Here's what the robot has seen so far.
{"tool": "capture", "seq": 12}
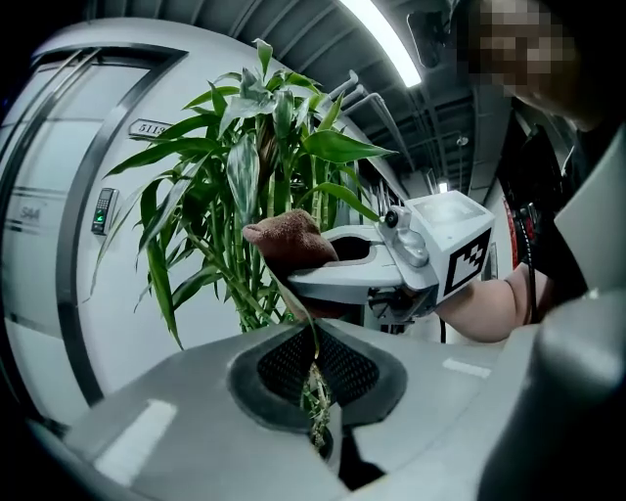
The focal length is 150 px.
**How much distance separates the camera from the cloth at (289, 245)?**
Approximately 11.0cm.

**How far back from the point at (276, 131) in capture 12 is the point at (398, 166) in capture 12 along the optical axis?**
Something like 224.5cm.

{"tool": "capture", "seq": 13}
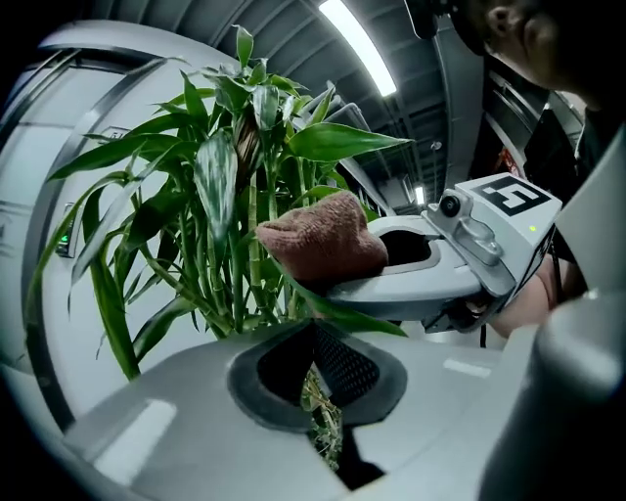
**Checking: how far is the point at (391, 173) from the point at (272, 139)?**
Around 328.9cm, point to point.

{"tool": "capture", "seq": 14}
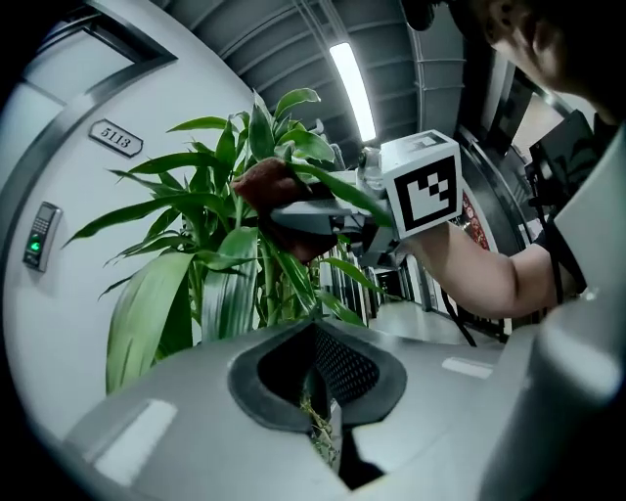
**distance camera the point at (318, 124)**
Maybe 135.6cm.

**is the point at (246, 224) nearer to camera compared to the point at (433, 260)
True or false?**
False.

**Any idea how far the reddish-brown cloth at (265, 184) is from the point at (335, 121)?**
That's roughly 207.7cm.

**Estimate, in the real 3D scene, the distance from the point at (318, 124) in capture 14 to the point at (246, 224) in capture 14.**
Approximately 171.9cm.

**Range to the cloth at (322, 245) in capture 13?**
Maybe 6.6cm.

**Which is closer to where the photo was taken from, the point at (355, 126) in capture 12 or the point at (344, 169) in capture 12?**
The point at (344, 169) in capture 12 is closer to the camera.

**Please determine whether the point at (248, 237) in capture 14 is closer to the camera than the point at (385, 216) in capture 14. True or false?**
False.

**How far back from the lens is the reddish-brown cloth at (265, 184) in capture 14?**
I'd estimate 13.7cm.

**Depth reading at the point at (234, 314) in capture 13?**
It's roughly 21.7cm from the lens.

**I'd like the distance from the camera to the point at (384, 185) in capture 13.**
The depth is 287.2cm.

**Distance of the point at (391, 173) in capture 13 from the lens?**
The camera is 264.0cm from the point at (391, 173) in capture 13.

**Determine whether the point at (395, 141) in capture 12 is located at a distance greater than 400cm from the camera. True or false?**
False.

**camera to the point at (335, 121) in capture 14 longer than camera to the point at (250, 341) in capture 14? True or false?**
True.

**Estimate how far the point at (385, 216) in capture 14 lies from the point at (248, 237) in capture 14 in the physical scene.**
They're about 13.2cm apart.

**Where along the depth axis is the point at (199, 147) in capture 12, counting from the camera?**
Depth: 20.5cm.

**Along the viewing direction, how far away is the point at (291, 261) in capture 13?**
Close to 6.9cm.

